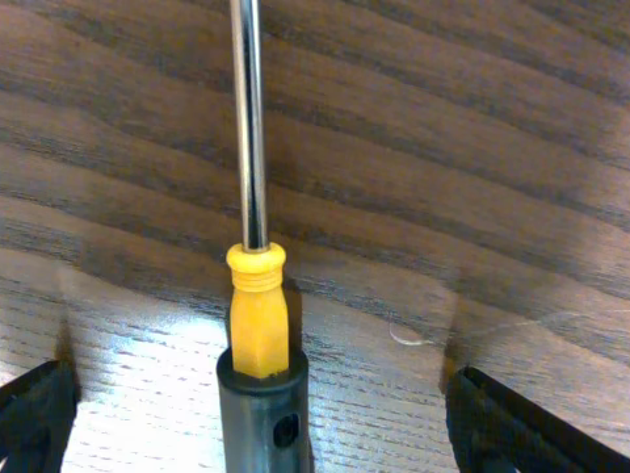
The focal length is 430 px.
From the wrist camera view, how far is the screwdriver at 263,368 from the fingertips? 1.8 cm
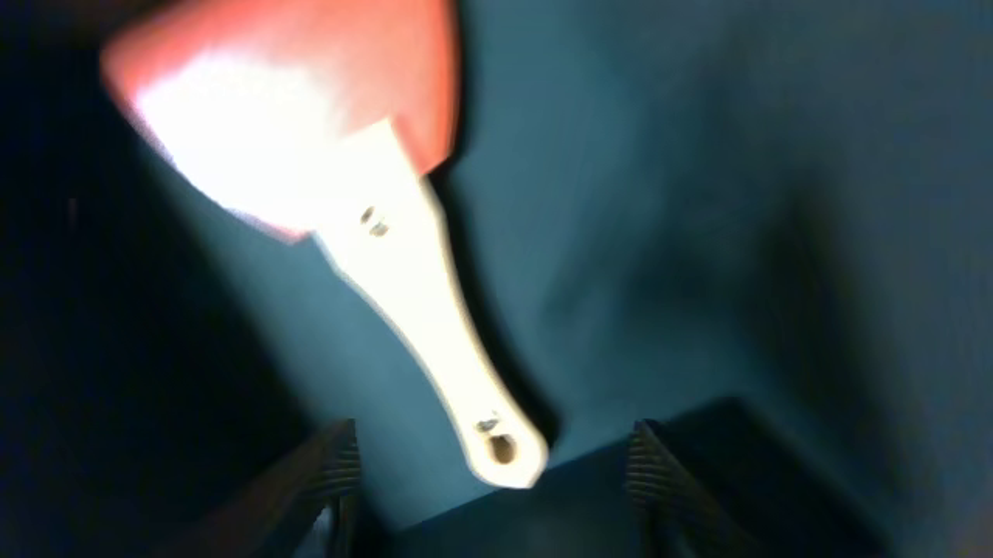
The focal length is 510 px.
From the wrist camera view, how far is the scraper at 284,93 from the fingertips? 10.5 cm
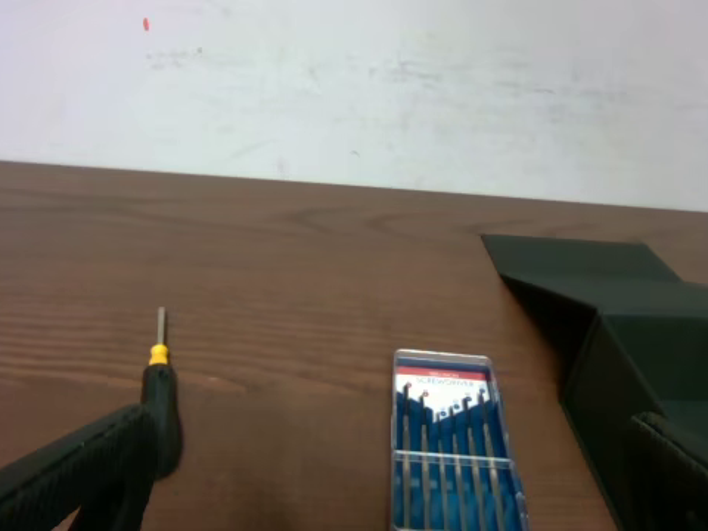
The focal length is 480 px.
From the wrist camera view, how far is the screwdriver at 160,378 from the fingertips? 24.5 cm
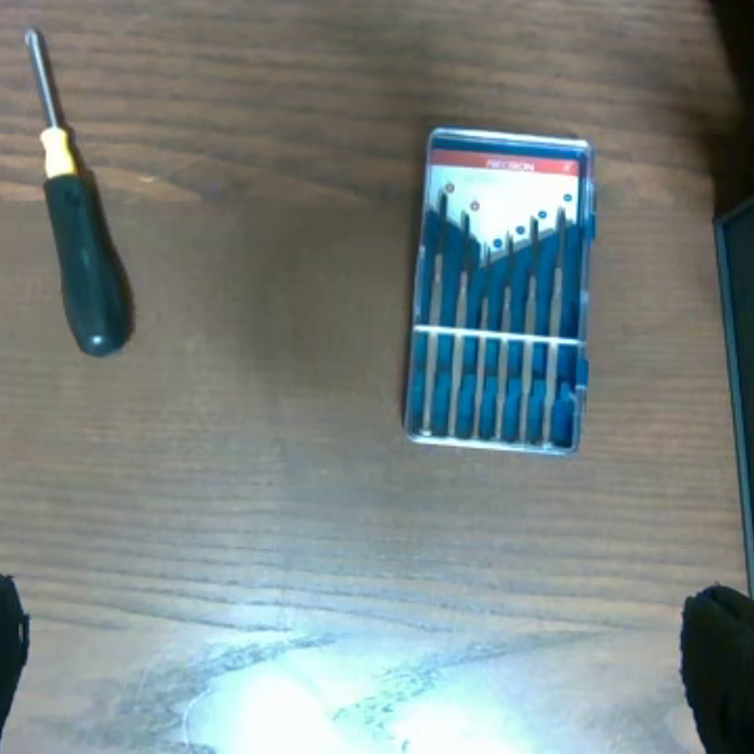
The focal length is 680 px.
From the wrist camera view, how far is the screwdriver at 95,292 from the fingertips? 21.6 cm
